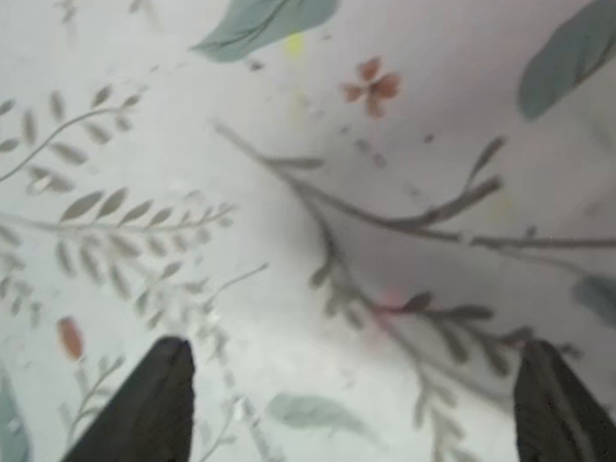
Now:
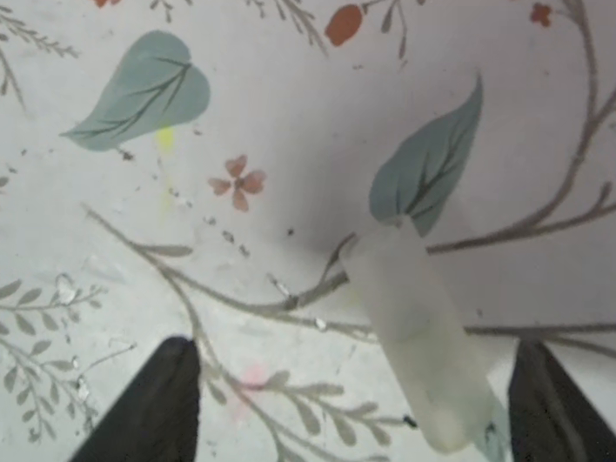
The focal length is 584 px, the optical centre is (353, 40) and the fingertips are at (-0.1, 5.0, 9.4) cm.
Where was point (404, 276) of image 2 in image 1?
[559, 185]
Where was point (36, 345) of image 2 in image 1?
[167, 267]
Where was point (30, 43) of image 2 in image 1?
out of view
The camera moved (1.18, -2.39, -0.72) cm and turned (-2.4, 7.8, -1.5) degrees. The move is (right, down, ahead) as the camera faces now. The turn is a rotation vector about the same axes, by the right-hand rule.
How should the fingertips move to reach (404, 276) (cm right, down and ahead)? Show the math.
Match in image 1: (559, 185)
Lens distortion: small
Without the rotation = (559, 185) rotated by (2.4, -7.8, 1.5) degrees = (468, 159)
Disparity in y = 159 - 276 = -117 px
Pixels from centre = 159 - 40 = 119 px
Depth = (focal length * move down - pixels from centre * move ahead) / disparity = (584 * (-2.39) - 119 * (-0.72)) / (-117) = (-1395.76 - (-85.68)) / (-117) = -1310.08 / (-117) = 11.2 cm
Right of the camera: about 1.0 cm
Down from the camera: about 4.2 cm
From the fingertips = (right, down, depth) - fingertips = (1.0, 4.2, 11.2) - (-0.1, 5.0, 9.4) = (1.1, -0.8, 1.8) cm
Is that point where the fingertips would close? no
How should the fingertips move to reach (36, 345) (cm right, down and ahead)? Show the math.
Match in image 1: (167, 267)
Lens distortion: small
Without the rotation = (167, 267) rotated by (2.4, -7.8, 1.5) degrees = (73, 245)
Disparity in y = 245 - 345 = -100 px
Pixels from centre = 245 - 40 = 205 px
Depth = (focal length * move down - pixels from centre * move ahead) / disparity = (584 * (-2.39) - 205 * (-0.72)) / (-100) = (-1395.76 - (-147.6)) / (-100) = -1248.16 / (-100) = 12.5 cm
Right of the camera: about -6.8 cm
Down from the camera: about 6.1 cm
From the fingertips = (right, down, depth) - fingertips = (-6.8, 6.1, 12.5) - (-0.1, 5.0, 9.4) = (-6.7, 1.1, 3.1) cm
Is that point where the fingertips would close? no
